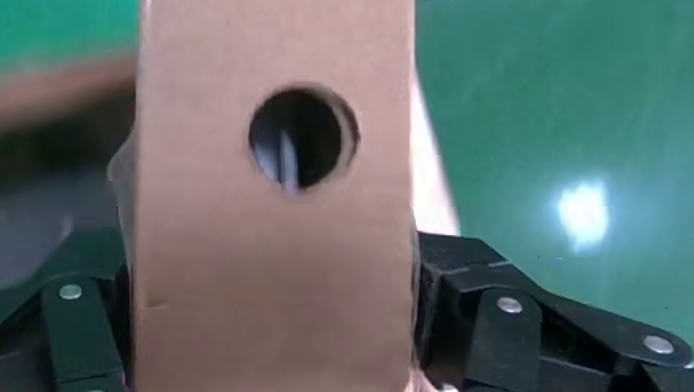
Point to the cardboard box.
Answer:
(274, 4)

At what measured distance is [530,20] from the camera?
716 mm

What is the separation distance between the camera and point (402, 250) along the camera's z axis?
0.124 meters

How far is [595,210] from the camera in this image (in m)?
0.747

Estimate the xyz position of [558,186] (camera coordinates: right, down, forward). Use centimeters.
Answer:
(20.3, -1.0, 73.1)

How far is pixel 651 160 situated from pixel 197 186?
29.12 inches

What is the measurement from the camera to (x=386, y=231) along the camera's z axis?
4.86 inches

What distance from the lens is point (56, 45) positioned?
20.77 inches

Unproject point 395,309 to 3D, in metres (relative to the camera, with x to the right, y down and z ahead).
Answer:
(0.008, 0.020, 0.125)

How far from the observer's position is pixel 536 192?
0.721m

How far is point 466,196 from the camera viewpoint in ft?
2.261

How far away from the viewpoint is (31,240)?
1.736ft

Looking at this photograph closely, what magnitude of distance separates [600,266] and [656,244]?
0.072 meters
